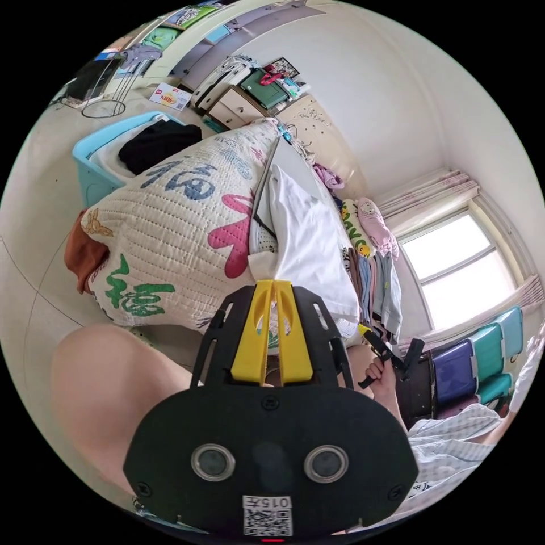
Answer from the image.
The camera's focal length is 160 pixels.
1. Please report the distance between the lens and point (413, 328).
I'd estimate 52.9 inches.
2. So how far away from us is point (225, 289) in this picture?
8.3 inches from the camera.
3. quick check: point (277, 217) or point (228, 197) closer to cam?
Point (228, 197) is closer to the camera.
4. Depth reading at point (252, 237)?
It's roughly 8.3 inches from the lens.
